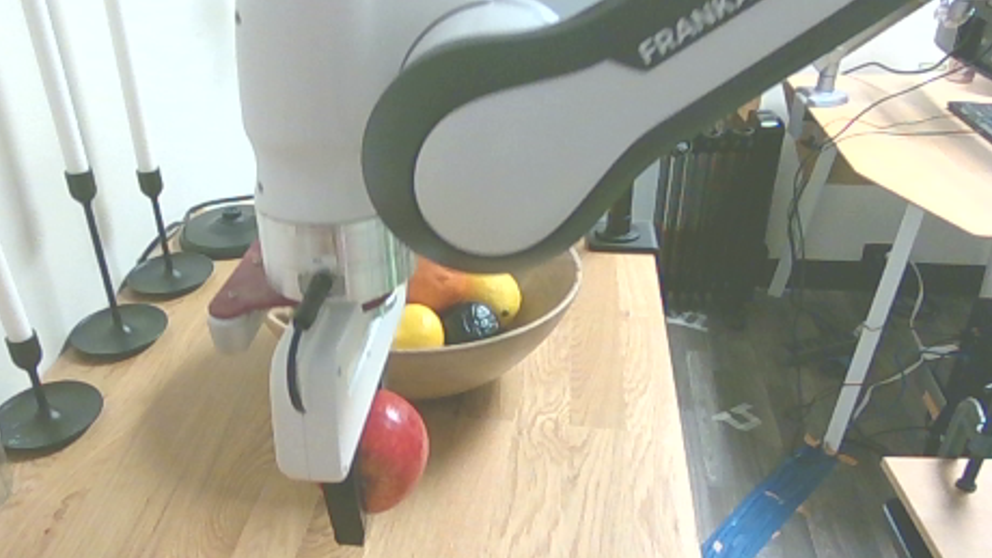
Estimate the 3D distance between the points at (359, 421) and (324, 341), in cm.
6.7
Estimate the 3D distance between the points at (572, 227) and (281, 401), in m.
0.17
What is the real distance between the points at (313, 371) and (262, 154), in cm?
11.4
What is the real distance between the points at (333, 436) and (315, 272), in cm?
8.6
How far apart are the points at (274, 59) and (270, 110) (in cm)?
2.6
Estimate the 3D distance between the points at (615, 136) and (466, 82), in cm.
6.0
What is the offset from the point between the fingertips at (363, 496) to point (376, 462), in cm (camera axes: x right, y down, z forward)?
0.9, -1.9, 2.1
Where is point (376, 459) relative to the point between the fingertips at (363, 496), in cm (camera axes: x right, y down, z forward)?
0.9, -2.1, 2.0
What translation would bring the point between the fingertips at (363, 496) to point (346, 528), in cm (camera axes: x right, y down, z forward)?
-1.1, 1.3, -3.3
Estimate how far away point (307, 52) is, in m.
0.40
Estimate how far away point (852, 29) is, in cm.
30.9
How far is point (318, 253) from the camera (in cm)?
44.4
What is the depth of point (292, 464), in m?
0.44
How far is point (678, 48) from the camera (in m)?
0.31
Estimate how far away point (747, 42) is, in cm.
30.9
